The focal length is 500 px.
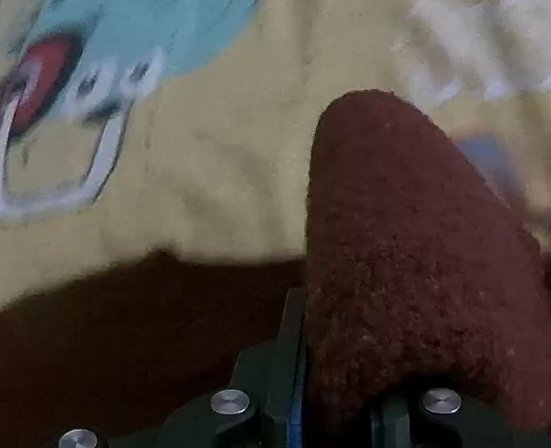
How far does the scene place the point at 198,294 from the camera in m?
0.332

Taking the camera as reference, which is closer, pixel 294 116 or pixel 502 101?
pixel 502 101

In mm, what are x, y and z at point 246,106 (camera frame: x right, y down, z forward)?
(-25, -98, 416)

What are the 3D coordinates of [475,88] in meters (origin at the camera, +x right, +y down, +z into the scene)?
(0.143, -0.097, 0.331)

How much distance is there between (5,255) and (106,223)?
0.148 m

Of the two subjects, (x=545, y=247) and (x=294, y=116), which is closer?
(x=545, y=247)

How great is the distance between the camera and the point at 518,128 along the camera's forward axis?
30.2 cm

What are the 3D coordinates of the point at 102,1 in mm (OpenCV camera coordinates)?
(-265, -317, 656)

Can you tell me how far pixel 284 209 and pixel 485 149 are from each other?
5.62 inches

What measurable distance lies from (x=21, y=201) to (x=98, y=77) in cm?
16.9

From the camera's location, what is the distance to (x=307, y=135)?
371mm

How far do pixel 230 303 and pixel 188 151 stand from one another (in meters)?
0.155

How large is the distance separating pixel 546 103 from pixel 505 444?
0.301m

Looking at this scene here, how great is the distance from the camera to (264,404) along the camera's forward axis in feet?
0.269

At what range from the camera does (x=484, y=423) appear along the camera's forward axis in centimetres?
7.2

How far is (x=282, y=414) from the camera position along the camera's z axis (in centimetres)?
7.8

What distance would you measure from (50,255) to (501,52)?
16.75 inches

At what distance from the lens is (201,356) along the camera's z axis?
30.8 centimetres

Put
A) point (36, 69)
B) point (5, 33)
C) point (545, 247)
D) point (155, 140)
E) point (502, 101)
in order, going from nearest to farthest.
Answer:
1. point (545, 247)
2. point (502, 101)
3. point (155, 140)
4. point (36, 69)
5. point (5, 33)

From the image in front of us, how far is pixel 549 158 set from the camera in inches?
11.13

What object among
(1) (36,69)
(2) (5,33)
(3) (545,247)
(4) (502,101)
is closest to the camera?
(3) (545,247)

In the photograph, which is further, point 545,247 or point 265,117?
point 265,117

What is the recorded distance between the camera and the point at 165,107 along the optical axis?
46.2cm
